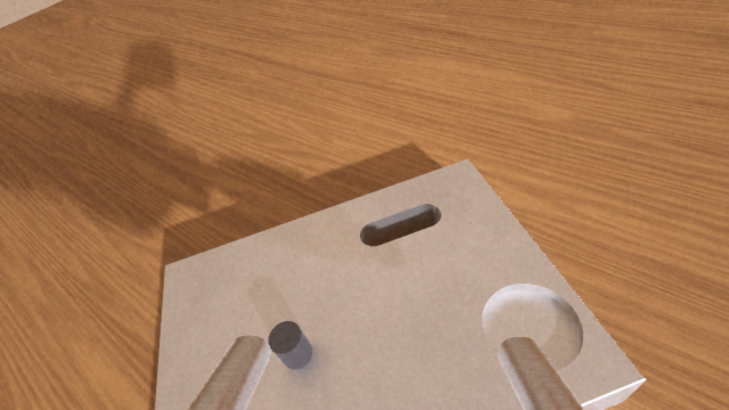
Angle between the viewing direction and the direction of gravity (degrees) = 43
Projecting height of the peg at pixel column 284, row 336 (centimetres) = 2
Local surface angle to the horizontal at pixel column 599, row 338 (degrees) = 0
